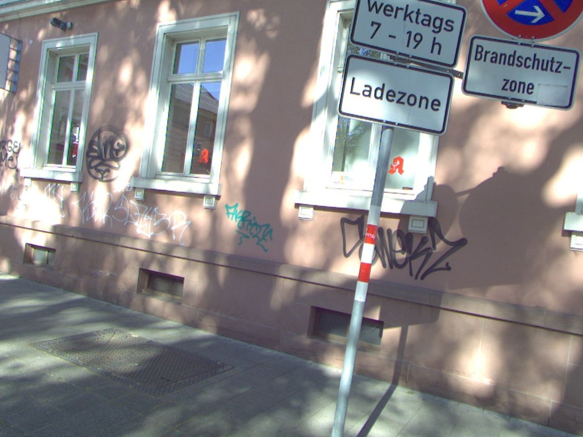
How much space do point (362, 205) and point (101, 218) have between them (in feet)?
12.7

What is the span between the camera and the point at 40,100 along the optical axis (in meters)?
7.51

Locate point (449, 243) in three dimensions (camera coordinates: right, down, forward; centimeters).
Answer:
(143, 22, 431)

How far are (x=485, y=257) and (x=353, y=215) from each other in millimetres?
1279

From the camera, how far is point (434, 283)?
14.2 feet

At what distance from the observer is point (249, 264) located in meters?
5.18

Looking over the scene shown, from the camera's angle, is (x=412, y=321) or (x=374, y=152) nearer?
(x=412, y=321)

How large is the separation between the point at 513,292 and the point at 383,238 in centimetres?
121

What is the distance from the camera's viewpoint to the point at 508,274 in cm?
404

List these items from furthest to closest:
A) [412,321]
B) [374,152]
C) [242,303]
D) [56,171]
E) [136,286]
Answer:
[56,171] → [136,286] → [242,303] → [374,152] → [412,321]

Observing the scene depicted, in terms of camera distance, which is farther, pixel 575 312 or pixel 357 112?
pixel 575 312

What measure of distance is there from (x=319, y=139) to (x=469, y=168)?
1527 millimetres

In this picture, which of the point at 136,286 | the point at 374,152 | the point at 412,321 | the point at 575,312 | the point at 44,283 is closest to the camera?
the point at 575,312

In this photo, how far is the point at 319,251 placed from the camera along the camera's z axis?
489cm

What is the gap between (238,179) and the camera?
5.48m

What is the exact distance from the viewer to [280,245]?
5137 mm

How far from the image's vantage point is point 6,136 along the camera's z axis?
7.88m

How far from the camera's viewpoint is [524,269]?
399 cm

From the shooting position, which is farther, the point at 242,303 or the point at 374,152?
the point at 242,303

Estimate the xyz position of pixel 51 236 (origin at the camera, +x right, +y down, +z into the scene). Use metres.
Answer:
(-3.58, 0.27, 6.99)

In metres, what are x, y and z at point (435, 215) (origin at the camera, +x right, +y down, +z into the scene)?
(1.31, -0.02, 4.33)

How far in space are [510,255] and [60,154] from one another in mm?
6977

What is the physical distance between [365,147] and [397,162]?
0.40m
